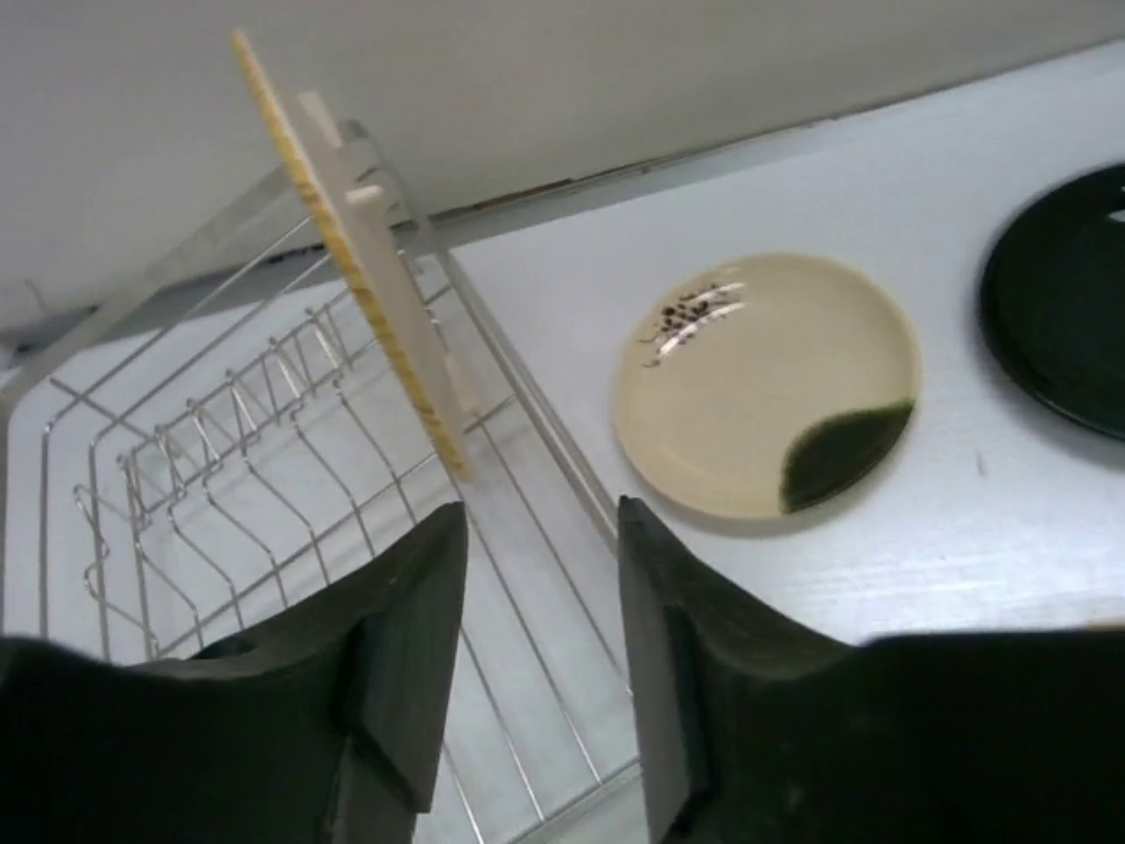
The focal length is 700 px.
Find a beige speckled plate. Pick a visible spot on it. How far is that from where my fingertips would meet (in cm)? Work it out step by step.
Where the fingertips would meet: at (541, 517), depth ≈ 14.9 cm
Beige speckled plate: at (770, 377), depth ≈ 35.6 cm
Forward = object depth - fingertip depth = 35.6 - 14.9 = 20.7 cm
Right of the fingertips ≈ 11.0 cm
Down from the fingertips ≈ -4.5 cm
Distance = √(forward² + right² + down²) = √(20.7² + 11.0² + (-4.5)²) = 23.9 cm
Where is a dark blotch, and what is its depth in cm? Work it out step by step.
Position in the image: (837, 449)
Opposite edges: (783, 486), (912, 405)
Span in pixels = √((912 - 783)² + (486 - 405)²) = 152 px
True span ≈ 7.0 cm
Depth = focal length · true span / span in pixels = 700 · 7.0 / 152 = 32.2 cm
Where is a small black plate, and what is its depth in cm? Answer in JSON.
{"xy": [1052, 285], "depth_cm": 31.2}
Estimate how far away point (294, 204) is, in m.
0.543
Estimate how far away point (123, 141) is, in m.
0.496
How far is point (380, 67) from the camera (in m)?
0.435
